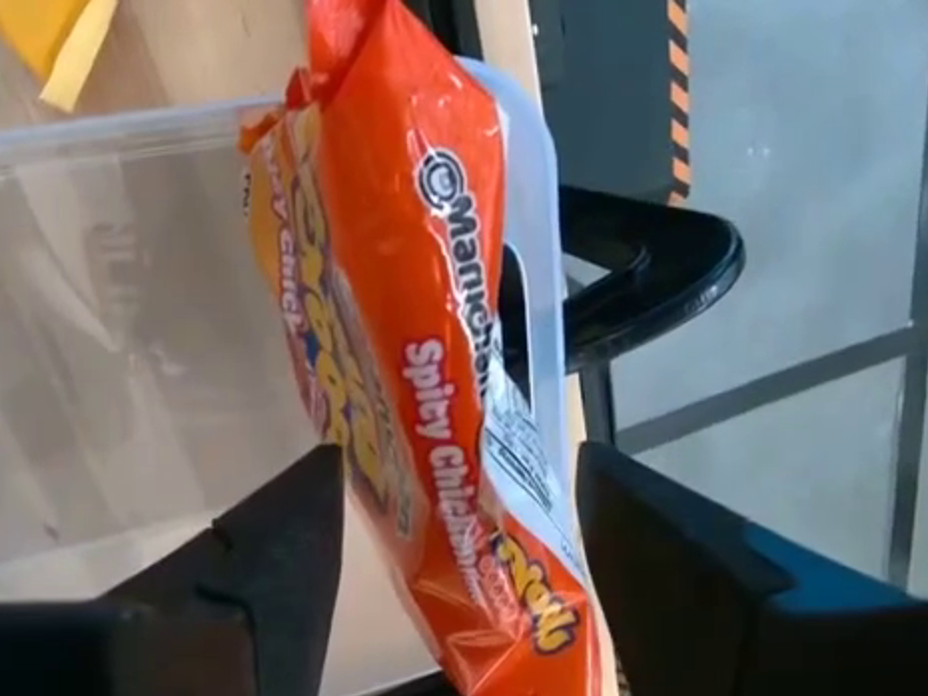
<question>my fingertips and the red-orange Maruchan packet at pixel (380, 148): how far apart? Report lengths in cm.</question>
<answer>5.4 centimetres.</answer>
